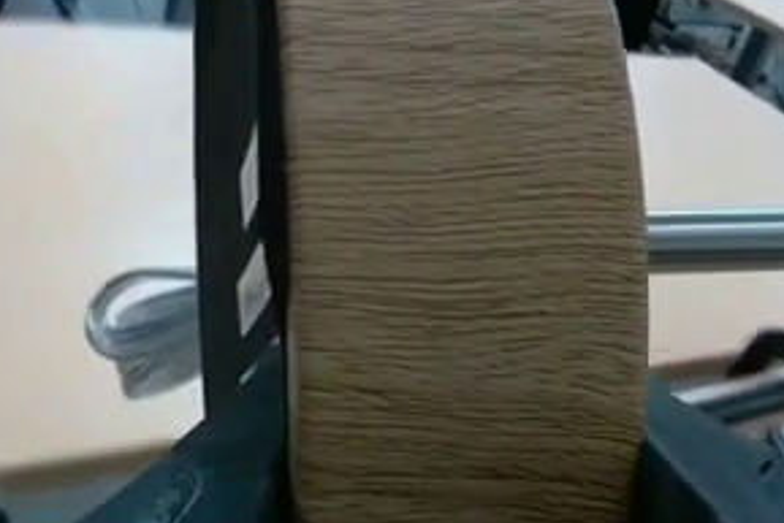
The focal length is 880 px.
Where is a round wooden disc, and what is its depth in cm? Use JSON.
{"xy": [465, 312], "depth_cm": 8.0}
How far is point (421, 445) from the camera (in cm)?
7.9
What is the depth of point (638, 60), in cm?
164.4
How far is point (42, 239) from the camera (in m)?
0.782
